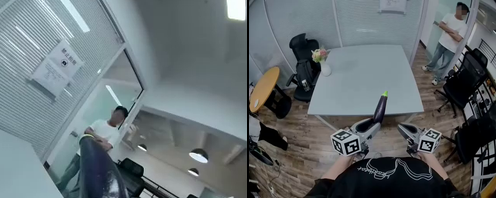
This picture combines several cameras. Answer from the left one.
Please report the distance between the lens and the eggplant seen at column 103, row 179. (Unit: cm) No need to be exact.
9
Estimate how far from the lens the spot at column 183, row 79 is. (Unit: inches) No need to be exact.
104
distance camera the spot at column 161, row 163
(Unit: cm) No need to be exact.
630
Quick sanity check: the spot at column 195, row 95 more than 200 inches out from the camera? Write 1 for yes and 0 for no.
0
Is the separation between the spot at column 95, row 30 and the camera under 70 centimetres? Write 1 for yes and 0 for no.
0
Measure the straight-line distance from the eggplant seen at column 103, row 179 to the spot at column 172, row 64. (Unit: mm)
3291
